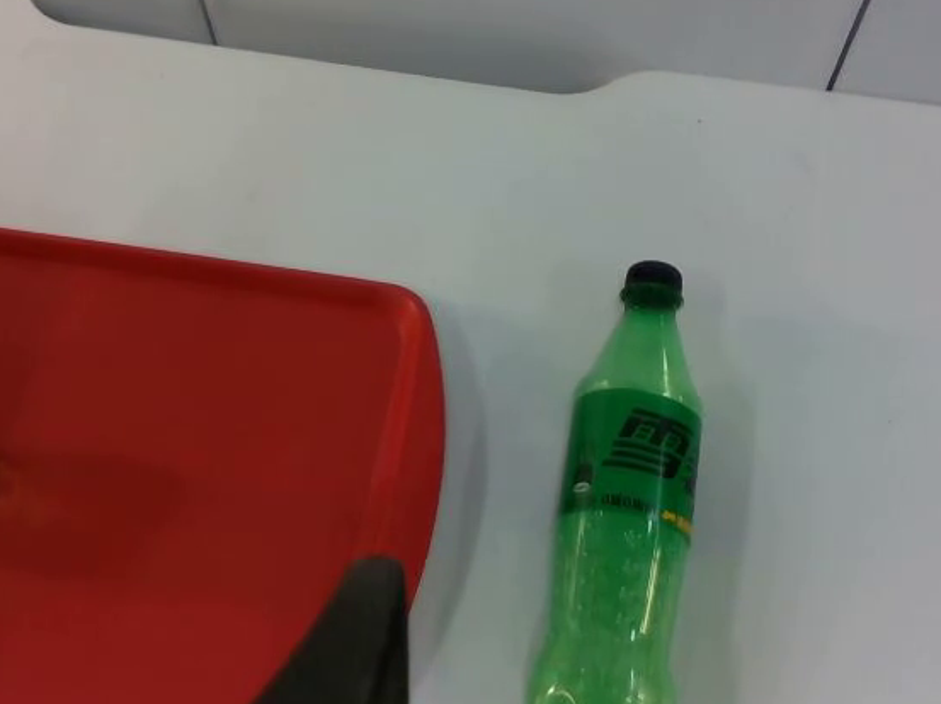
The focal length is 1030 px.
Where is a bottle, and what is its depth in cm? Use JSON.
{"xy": [632, 458], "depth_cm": 45.9}
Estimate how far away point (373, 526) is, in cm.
50.4
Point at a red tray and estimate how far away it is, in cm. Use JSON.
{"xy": [205, 432], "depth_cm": 53.2}
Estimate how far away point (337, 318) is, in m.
0.56
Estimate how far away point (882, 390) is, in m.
0.54
